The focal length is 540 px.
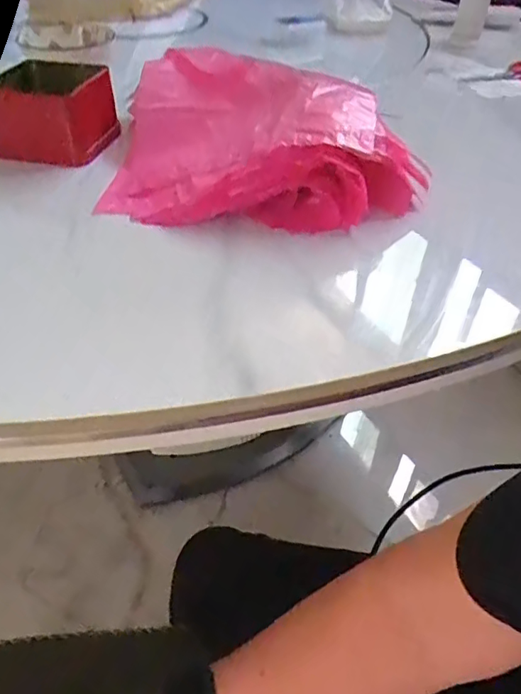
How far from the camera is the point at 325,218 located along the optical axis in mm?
431

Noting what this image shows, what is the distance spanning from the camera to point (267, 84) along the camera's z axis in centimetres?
47.9

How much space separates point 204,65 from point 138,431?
0.390 meters

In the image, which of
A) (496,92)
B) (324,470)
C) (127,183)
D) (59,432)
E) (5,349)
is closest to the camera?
(59,432)

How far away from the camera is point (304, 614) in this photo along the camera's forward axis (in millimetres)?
314

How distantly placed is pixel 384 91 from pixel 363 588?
73.6 centimetres

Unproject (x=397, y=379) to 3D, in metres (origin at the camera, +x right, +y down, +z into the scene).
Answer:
(0.082, 0.020, 0.326)

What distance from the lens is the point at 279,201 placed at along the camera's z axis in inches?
16.90

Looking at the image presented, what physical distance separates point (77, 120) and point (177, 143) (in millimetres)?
88

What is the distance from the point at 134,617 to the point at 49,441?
0.670m

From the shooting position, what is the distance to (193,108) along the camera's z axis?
51.1 cm

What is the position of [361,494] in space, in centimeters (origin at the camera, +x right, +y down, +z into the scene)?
(19.4, 28.2, 103.9)

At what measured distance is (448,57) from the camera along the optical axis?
76.3 cm

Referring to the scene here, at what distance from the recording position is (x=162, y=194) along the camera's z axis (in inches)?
17.17

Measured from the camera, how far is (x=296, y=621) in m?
0.314

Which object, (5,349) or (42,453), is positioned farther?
(5,349)

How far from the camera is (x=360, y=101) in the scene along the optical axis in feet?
1.421

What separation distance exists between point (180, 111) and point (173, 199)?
14.3cm

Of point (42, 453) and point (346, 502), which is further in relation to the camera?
point (346, 502)

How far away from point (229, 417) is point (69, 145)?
32.5 centimetres

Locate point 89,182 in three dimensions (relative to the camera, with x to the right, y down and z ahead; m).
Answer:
(-0.150, -0.144, 0.476)

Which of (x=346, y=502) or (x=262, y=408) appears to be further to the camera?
(x=346, y=502)

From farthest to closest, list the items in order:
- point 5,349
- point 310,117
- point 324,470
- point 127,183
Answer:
point 324,470, point 5,349, point 127,183, point 310,117
